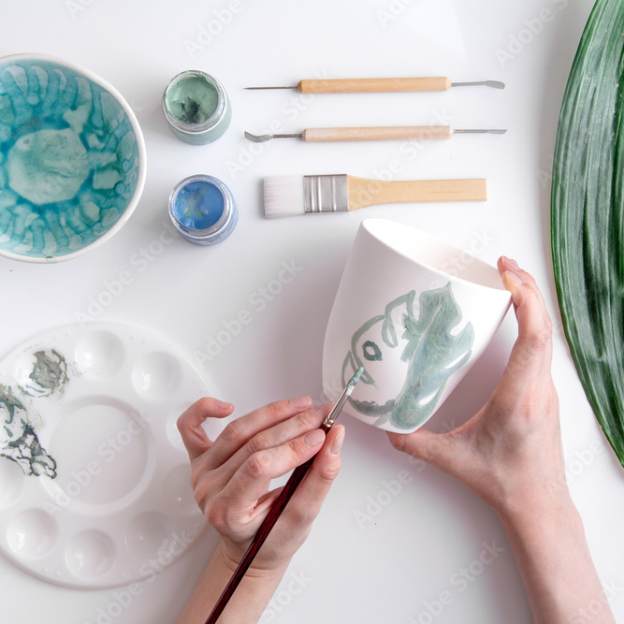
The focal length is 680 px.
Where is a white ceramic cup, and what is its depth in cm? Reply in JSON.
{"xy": [407, 324], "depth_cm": 36.2}
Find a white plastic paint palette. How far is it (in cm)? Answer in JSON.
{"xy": [86, 455], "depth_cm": 44.5}
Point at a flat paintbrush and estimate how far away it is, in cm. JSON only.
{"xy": [360, 193], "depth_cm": 44.4}
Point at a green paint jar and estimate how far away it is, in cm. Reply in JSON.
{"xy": [196, 107], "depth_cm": 43.6}
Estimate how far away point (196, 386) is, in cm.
44.4
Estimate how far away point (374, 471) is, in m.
0.450
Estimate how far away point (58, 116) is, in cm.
43.9
